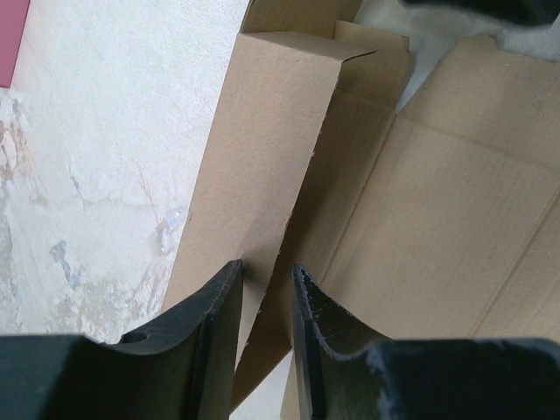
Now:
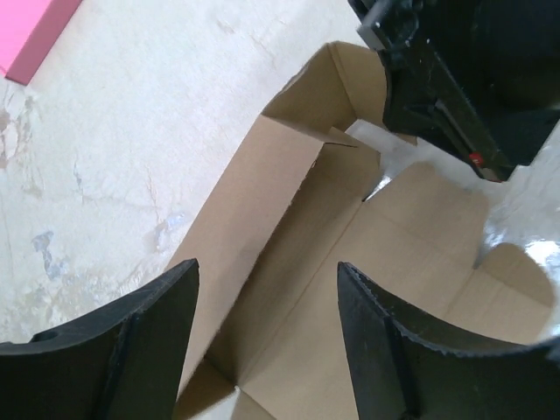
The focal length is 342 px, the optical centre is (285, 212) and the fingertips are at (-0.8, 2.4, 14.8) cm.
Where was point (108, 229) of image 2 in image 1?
[113, 234]
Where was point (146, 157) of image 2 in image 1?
[133, 149]
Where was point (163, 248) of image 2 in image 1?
[167, 249]
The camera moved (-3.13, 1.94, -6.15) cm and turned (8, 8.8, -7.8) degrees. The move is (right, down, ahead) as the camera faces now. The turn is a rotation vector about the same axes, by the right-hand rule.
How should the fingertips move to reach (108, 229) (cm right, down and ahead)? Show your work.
Match in image 1: (113, 234)
Lens distortion: small
Corrected for the turn = (113, 234) rotated by (-8, -8.8, 7.8) degrees = (33, 257)
Parallax in x = 33 - 108 = -75 px
Pixels from centre = 33 - 285 = -252 px
Depth = (focal length * move right - pixels from centre * move ahead) / parallax = (342 * (-3.13) - (-252) * (-6.15)) / (-75) = (-1070.46 - 1549.8) / (-75) = -2620.26 / (-75) = 34.9 cm
Right of the camera = (x - centre x) * depth / focal length = (108 - 285) * 34.9 / 342 = -18.1 cm
Down from the camera = (y - centre y) * depth / focal length = (229 - 212) * 34.9 / 342 = 1.7 cm
Offset = (right, down, depth) - fingertips = (-18.1, 1.7, 34.9) - (-0.8, 2.4, 14.8) = (-17.3, -0.7, 20.1) cm
Between the fingers? no
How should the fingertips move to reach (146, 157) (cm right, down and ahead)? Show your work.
Match in image 1: (133, 149)
Lens distortion: small
Corrected for the turn = (133, 149) rotated by (-8, -8.8, 7.8) degrees = (77, 169)
Parallax in x = 77 - 146 = -69 px
Pixels from centre = 77 - 285 = -208 px
Depth = (focal length * move right - pixels from centre * move ahead) / parallax = (342 * (-3.13) - (-208) * (-6.15)) / (-69) = (-1070.46 - 1279.2) / (-69) = -2349.66 / (-69) = 34.1 cm
Right of the camera = (x - centre x) * depth / focal length = (146 - 285) * 34.1 / 342 = -13.9 cm
Down from the camera = (y - centre y) * depth / focal length = (157 - 212) * 34.1 / 342 = -5.5 cm
Offset = (right, down, depth) - fingertips = (-13.9, -5.5, 34.1) - (-0.8, 2.4, 14.8) = (-13.1, -7.9, 19.3) cm
Between the fingers? no
